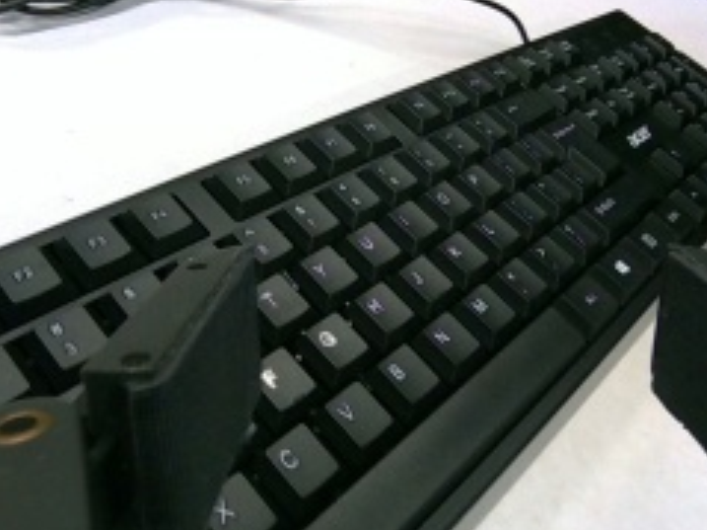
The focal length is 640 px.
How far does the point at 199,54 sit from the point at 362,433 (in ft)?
0.62

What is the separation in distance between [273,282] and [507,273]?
7.6 cm

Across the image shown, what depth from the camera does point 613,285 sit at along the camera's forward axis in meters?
0.22

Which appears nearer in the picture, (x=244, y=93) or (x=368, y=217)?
(x=368, y=217)

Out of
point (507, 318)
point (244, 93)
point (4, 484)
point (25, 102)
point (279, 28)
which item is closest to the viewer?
point (4, 484)

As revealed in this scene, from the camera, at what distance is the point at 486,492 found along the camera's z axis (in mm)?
166

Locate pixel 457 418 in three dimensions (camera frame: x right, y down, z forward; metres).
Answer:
(0.028, 0.041, 0.172)

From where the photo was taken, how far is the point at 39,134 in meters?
0.23

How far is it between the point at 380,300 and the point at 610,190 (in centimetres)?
12.2

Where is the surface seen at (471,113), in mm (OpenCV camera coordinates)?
(50, -64, 265)

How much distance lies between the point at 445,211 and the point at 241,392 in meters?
0.14

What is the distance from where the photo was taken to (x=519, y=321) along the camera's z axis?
0.20 metres

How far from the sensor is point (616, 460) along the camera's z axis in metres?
0.20

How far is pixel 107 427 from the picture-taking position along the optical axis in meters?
0.07

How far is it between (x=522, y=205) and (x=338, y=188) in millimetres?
69

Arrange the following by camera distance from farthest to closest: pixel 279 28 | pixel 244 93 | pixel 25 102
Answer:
pixel 279 28 → pixel 244 93 → pixel 25 102

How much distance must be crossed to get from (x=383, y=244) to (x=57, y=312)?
9.1 cm

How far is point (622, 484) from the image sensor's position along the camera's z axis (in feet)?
0.62

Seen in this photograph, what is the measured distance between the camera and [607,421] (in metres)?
0.20

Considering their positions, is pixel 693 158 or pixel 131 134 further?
pixel 693 158

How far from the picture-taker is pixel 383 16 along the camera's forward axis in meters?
0.34

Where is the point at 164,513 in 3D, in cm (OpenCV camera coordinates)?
(-2.0, 2.6, 7.0)

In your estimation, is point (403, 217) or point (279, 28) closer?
point (403, 217)
